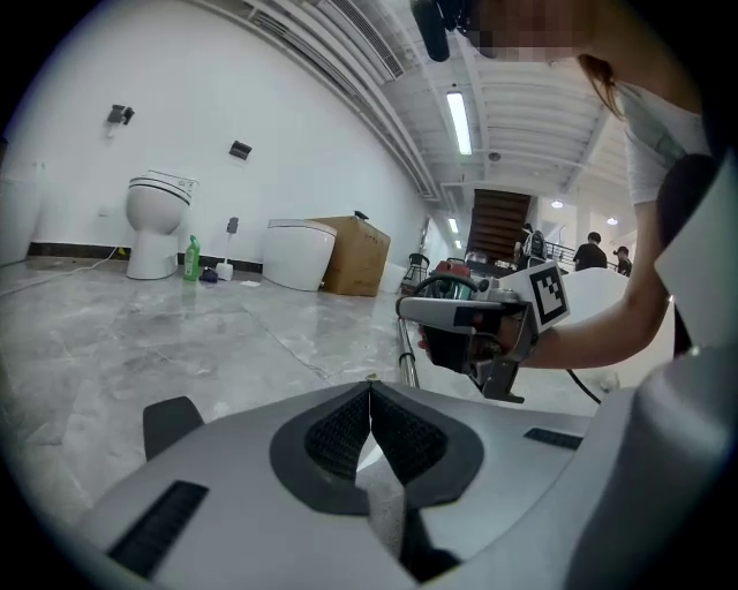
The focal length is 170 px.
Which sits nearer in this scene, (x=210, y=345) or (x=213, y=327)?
(x=210, y=345)

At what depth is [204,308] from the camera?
1.463ft

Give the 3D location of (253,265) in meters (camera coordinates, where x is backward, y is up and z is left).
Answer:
(-1.519, 0.326, 1.117)

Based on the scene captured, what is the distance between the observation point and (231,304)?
551mm

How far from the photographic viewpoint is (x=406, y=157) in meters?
2.733

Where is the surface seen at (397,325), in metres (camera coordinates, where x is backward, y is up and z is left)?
(-0.833, -0.131, -0.147)

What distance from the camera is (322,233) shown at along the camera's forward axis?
1.113 meters

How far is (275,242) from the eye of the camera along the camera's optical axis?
123.0 centimetres

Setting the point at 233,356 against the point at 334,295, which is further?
the point at 334,295

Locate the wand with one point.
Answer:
(407, 364)

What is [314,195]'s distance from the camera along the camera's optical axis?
182.6 centimetres

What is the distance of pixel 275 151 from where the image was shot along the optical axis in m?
1.292

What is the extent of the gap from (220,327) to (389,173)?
351.3cm

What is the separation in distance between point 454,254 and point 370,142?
22.948 ft

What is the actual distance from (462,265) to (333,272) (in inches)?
38.25

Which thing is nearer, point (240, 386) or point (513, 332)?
point (513, 332)

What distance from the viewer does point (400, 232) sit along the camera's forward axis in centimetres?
370.6

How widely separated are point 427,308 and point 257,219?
72.67 inches
